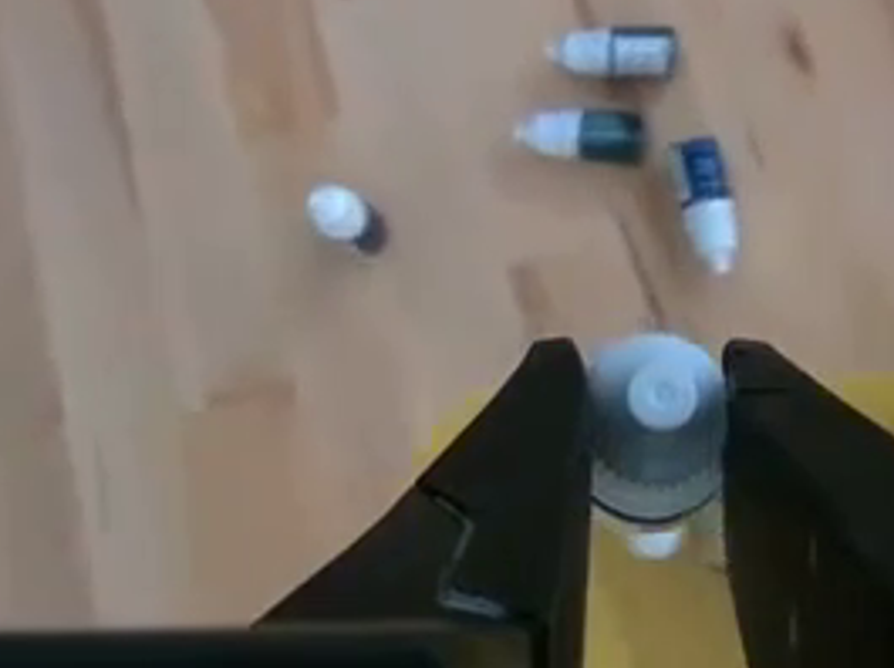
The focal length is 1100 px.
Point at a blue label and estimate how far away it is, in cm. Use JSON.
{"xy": [696, 156], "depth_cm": 38.5}
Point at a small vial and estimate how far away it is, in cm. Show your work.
Position in the image: (598, 136)
Opposite edges: (521, 127), (645, 140)
Size in pixels = √((645 - 521)² + (140 - 127)²) = 125 px
True size ≈ 4.6 cm
Depth = focal length × true size / size in pixels = 1100 × 4.6 / 125 = 40.5 cm
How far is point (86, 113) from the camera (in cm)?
44.5
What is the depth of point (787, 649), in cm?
8.5
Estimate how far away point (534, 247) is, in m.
0.40
